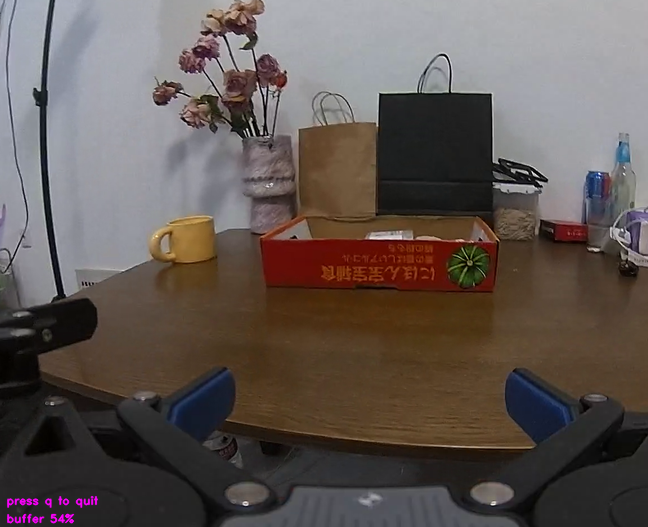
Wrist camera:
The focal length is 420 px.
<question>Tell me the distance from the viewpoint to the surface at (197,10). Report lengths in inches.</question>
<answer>about 41 inches</answer>
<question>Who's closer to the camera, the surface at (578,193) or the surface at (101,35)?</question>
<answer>the surface at (578,193)</answer>
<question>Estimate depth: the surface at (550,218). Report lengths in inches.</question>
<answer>about 36 inches</answer>
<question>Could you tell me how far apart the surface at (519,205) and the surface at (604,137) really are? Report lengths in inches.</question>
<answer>about 12 inches</answer>
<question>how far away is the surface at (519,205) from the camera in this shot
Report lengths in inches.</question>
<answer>about 33 inches</answer>
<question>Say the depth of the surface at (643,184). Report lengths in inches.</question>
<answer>about 31 inches</answer>
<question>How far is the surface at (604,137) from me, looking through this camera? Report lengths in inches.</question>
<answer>about 32 inches</answer>
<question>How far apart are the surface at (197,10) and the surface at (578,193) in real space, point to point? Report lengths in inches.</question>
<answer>about 46 inches</answer>
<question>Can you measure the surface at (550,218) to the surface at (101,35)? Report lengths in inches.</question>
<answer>about 61 inches</answer>
